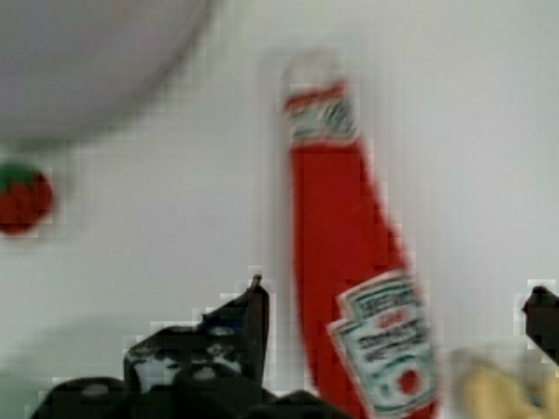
Between the spot at <217, 220> and the spot at <512, 107>, how far is it in inches?
=> About 6.8 inches apart.
What distance separates the spot at <173, 288> from the spot at <495, 82> in inches?
=> That's roughly 8.2 inches.
From the camera, how far is the spot at <495, 82> in inches?
=> It's about 11.6 inches away.
please estimate depth for the spot at <512, 107>
(in inches)
=> I'd say 11.5 inches.
Say the depth of the spot at <283, 35>. (in inches)
=> Around 11.5 inches.
What is the depth value of the spot at <290, 54> in inches?
=> Approximately 11.5 inches.
Camera-to-spot at <217, 220> range in inches?
=> Roughly 11.6 inches from the viewpoint.
